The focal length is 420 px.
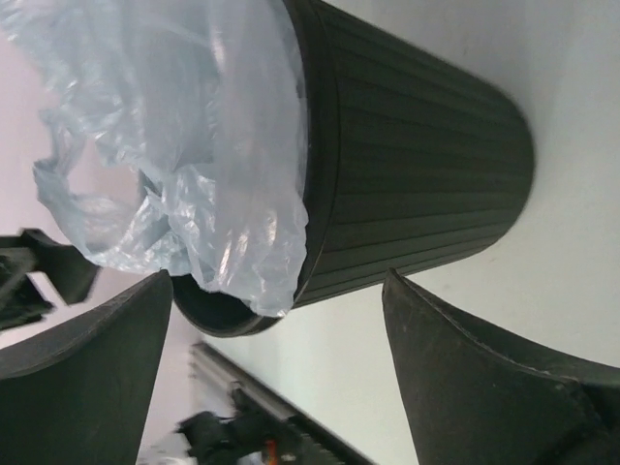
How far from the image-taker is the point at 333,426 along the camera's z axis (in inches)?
23.17

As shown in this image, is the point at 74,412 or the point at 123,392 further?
the point at 123,392

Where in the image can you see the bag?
(176, 126)

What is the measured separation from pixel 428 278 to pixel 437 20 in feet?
0.878

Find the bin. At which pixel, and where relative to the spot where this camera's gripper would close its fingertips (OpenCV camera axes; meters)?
(418, 165), offset (0.074, -0.055, 0.094)

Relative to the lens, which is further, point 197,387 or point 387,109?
point 197,387

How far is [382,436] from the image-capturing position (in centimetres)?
52.0

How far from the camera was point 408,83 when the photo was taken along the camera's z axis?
0.771 ft

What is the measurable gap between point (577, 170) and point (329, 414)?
43.5cm

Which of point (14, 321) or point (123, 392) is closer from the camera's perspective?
point (123, 392)

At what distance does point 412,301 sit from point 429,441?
0.035 meters

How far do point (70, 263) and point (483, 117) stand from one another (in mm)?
388

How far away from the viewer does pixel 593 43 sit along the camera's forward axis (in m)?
0.335

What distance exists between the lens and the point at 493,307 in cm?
40.5

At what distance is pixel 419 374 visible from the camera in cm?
11.2

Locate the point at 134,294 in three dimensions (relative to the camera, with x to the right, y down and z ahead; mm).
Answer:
(-49, 17, 112)

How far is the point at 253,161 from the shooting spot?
15.9 centimetres

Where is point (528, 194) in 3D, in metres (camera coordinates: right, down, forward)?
(0.189, -0.033, 0.374)

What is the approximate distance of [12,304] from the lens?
0.356 metres
